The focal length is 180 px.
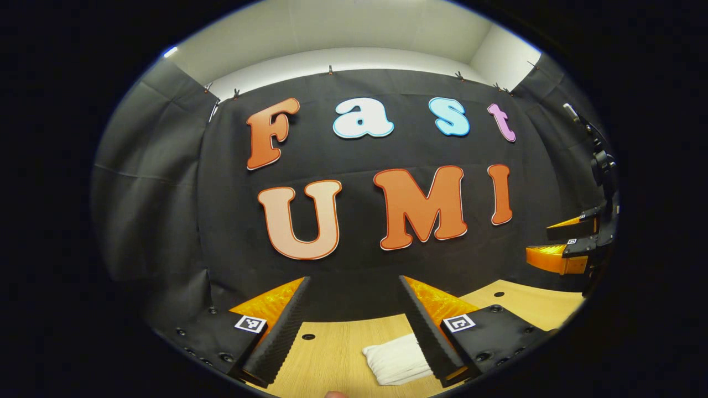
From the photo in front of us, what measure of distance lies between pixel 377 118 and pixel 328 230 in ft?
1.44

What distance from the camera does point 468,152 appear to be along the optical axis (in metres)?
0.53

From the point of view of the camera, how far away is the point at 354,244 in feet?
1.69

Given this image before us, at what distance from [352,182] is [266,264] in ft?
1.37

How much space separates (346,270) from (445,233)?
13.42 inches

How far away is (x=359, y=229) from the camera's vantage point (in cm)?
51.8

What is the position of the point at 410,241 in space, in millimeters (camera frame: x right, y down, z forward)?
(172, 135, 503)

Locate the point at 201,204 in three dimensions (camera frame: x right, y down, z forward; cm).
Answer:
(-58.1, 1.0, 49.2)

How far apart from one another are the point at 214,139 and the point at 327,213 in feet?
1.91

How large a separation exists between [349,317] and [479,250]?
551mm

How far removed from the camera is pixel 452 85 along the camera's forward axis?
1.805 feet

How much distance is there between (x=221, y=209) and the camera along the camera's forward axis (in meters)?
0.50

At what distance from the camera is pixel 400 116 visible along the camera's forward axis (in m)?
0.53

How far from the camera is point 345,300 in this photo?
503mm

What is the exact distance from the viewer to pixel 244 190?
1.683 feet

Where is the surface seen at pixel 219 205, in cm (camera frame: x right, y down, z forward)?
(-47.8, 1.6, 50.1)

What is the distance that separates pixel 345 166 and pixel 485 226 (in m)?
0.57

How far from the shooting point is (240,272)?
19.73 inches
